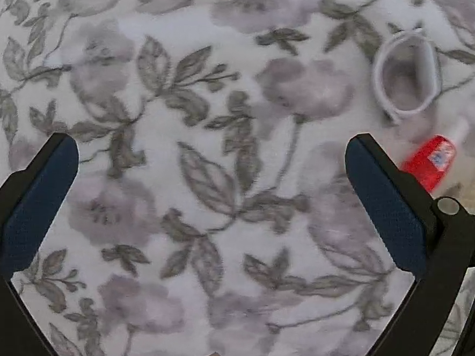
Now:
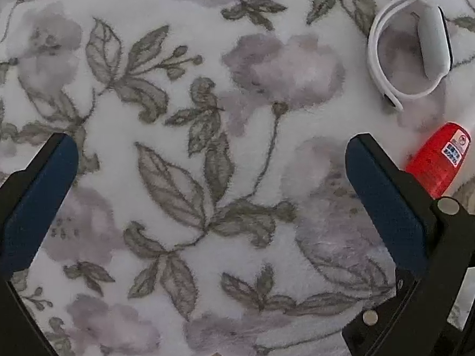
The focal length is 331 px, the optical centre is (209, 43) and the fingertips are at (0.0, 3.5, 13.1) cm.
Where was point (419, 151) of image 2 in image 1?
[413, 158]
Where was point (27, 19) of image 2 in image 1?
[82, 32]
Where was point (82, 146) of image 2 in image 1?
[130, 144]
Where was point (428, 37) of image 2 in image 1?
[422, 67]
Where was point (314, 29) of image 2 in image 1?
[330, 56]
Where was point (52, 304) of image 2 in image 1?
[85, 285]
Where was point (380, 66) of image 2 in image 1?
[382, 88]
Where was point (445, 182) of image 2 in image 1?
[432, 183]
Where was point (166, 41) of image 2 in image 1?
[209, 59]
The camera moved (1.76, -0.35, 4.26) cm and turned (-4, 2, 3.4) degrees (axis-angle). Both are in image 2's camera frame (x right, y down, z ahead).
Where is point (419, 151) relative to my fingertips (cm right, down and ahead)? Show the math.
In image 1: (413, 158)
Lens distortion: too large to triangulate
Depth ≈ 14.5 cm
Right of the camera ≈ 11.3 cm
Down from the camera ≈ 5.8 cm
From the fingertips = (right, down, depth) - fingertips = (11.3, 5.8, 14.5) - (0.0, 3.5, 13.1) = (11.3, 2.3, 1.4) cm
Is that point where the fingertips would close? no
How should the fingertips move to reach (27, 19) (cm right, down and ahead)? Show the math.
In image 1: (82, 32)
Lens distortion: too large to triangulate
Depth ≈ 22.0 cm
Right of the camera ≈ -13.7 cm
Down from the camera ≈ -1.8 cm
From the fingertips = (right, down, depth) - fingertips = (-13.7, -1.8, 22.0) - (0.0, 3.5, 13.1) = (-13.7, -5.3, 8.9) cm
Is that point where the fingertips would close? no
